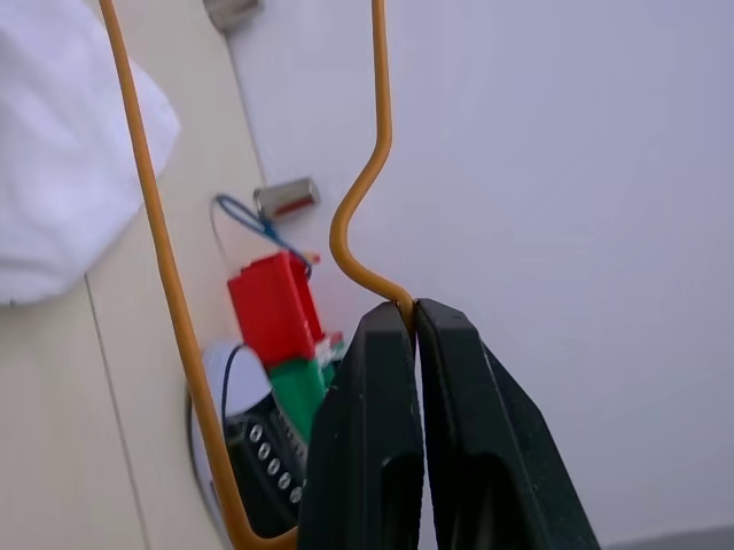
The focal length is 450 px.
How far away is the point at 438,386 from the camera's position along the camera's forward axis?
0.07 meters

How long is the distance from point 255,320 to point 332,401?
43.1 cm

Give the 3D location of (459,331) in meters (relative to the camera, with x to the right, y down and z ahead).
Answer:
(0.016, 0.010, 0.077)

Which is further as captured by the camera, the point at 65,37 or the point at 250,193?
the point at 250,193

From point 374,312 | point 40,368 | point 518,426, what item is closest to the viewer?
point 518,426

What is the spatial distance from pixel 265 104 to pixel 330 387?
70.7cm

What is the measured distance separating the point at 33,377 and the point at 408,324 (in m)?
0.25

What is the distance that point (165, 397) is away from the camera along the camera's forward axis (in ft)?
1.12

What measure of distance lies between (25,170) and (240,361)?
20.7cm

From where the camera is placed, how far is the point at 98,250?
0.934ft

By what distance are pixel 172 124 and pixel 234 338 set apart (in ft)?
0.74

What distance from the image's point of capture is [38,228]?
252 mm

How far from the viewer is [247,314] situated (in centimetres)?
48.4

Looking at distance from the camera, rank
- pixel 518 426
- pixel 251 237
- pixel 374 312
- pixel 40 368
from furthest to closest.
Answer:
pixel 251 237 → pixel 40 368 → pixel 374 312 → pixel 518 426

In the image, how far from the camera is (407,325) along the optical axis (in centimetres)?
9.2

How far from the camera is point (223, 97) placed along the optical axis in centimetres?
62.9

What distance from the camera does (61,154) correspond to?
0.957 feet

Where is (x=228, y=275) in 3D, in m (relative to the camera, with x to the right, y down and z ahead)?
(-0.148, 0.002, 0.498)

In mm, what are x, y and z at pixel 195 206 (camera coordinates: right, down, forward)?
(-175, -70, 468)

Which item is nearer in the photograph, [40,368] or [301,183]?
[40,368]

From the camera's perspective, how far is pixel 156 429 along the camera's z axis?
0.32 m

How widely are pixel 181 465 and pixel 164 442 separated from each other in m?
0.03

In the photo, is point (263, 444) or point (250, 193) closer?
point (263, 444)
